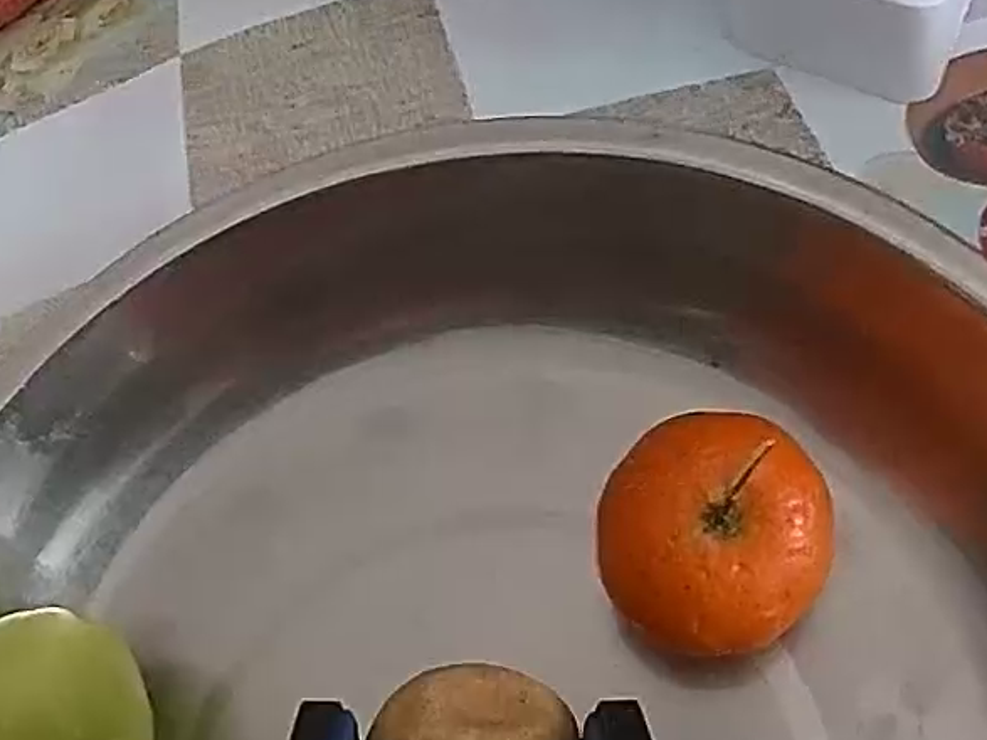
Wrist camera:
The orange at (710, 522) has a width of 3.5 centimetres.
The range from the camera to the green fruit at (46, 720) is 15.5 centimetres.
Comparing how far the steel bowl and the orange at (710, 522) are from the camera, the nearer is the orange.
